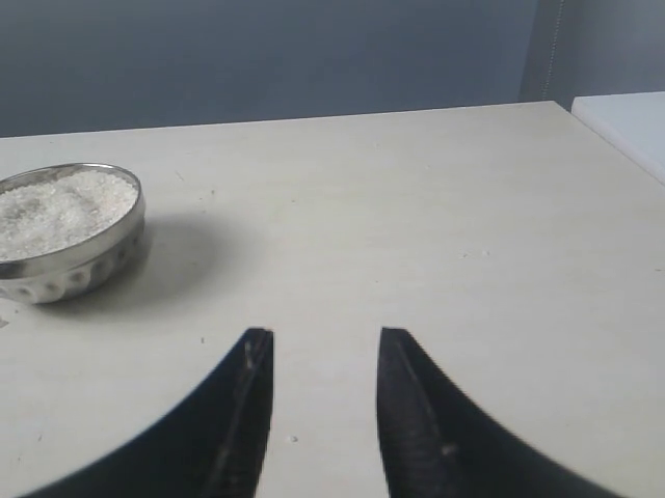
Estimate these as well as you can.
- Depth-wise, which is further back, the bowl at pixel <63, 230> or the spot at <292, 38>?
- The spot at <292, 38>.
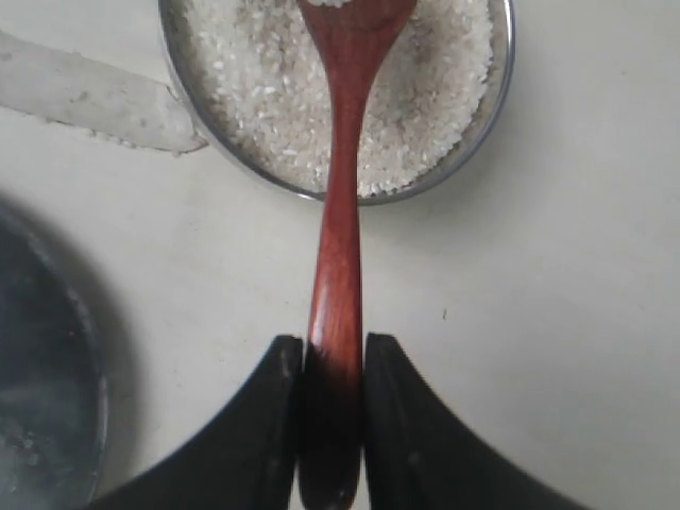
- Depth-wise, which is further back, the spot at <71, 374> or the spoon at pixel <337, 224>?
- The spot at <71, 374>.
